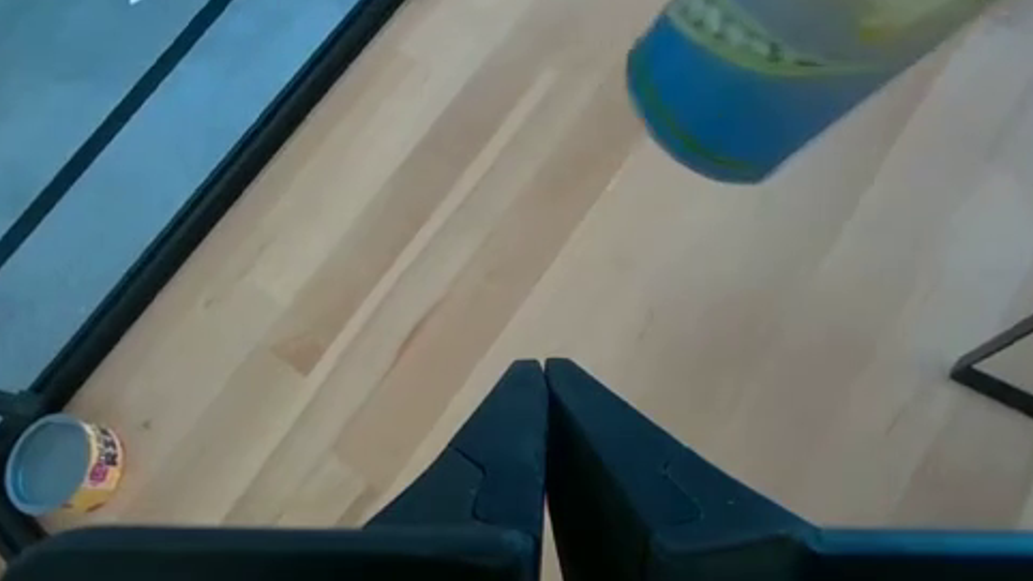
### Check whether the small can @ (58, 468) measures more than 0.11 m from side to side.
no

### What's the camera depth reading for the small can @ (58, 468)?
Looks like 0.45 m.

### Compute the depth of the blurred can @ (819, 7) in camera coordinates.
I'd say 0.17 m.

